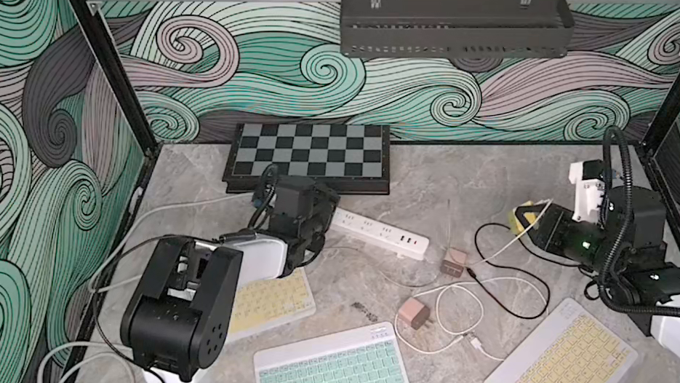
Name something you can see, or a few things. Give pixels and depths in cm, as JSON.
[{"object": "green wireless keyboard", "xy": [321, 381], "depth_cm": 88.0}, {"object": "yellow charger adapter", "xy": [516, 228], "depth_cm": 82.5}, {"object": "pink charger adapter", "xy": [414, 312], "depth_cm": 94.3}, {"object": "black charging cable", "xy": [488, 223], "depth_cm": 108.6}]
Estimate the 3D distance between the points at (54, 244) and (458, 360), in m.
0.732
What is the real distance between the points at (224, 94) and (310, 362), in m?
0.602
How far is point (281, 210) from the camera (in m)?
0.821
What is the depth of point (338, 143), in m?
1.194
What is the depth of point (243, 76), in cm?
114.3
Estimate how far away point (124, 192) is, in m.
1.183
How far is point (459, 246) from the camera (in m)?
1.051
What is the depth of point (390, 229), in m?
1.059
